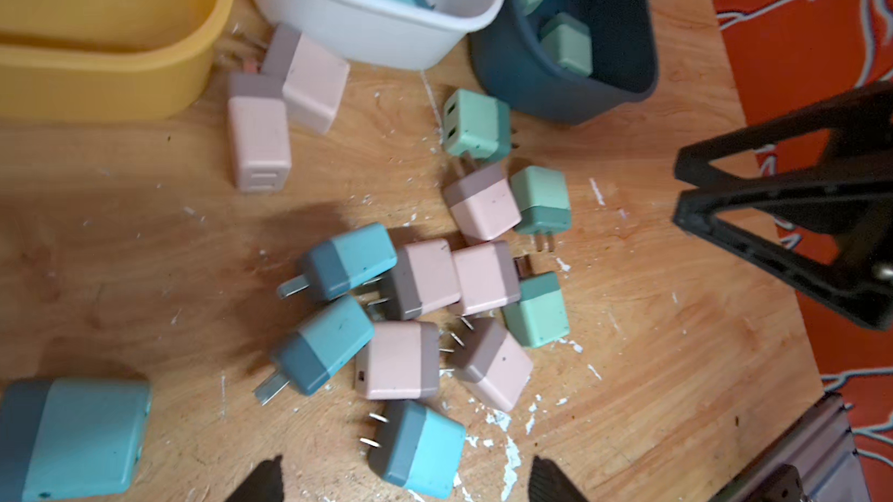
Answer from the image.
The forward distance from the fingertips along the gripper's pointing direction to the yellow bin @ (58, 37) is 145 mm.
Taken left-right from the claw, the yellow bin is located 169 mm to the left.
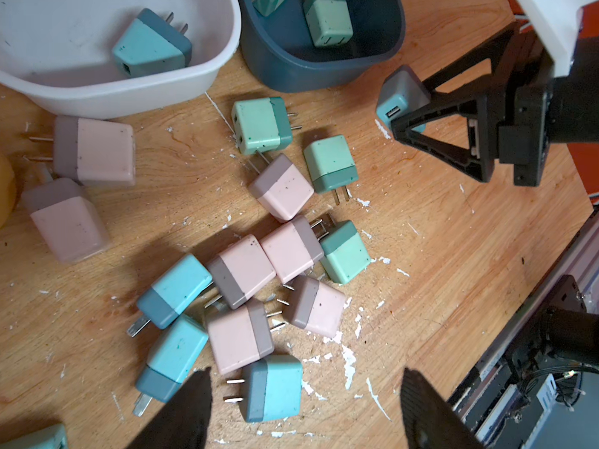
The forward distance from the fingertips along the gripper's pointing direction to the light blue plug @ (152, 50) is 187 mm.
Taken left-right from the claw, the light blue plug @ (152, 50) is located 114 mm to the left.
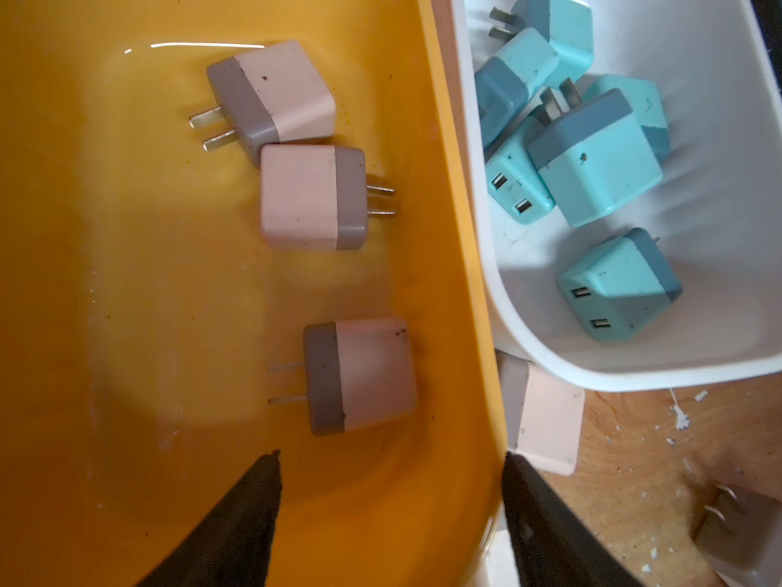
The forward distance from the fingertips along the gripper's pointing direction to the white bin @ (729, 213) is 103 mm.
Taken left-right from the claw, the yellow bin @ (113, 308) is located 119 mm to the left.
